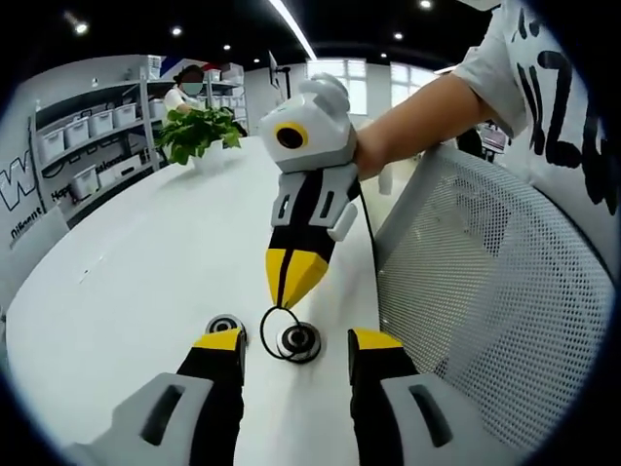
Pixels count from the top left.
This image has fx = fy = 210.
Checking the surface at column 264, row 156 against the surface at column 139, row 147, the farther from the camera turns out to be the surface at column 139, row 147.
The distance between the lens and the surface at column 449, row 175 is 210mm.
The camera is separated from the surface at column 475, row 307 by 129mm.
Relative to the camera, the surface at column 252, row 348 sits at a depth of 179mm.
The image puts the surface at column 221, row 324 at a depth of 181mm.
